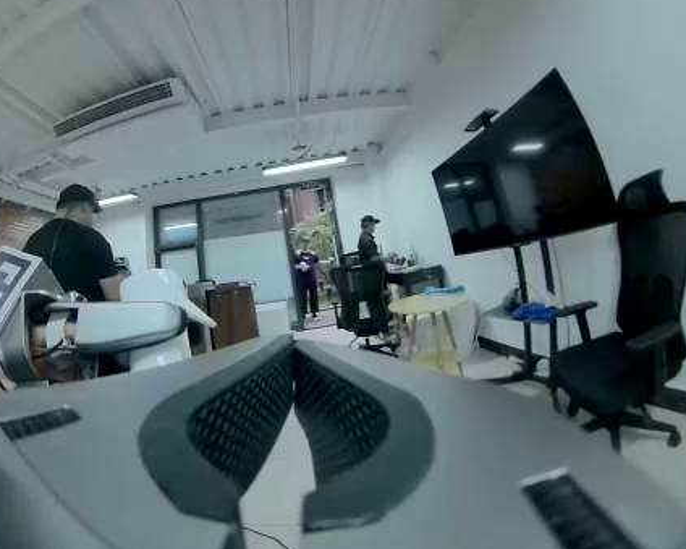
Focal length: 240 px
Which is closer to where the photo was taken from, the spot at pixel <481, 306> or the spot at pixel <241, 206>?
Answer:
The spot at pixel <481, 306>.
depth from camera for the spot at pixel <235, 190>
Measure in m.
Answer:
3.24 m.
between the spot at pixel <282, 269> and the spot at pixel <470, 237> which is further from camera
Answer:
The spot at pixel <282, 269>.
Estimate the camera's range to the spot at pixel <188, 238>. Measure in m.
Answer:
3.18 m.
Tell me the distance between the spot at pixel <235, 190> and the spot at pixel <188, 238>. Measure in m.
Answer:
1.05 m.
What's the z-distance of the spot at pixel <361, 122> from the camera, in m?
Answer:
2.73 m.
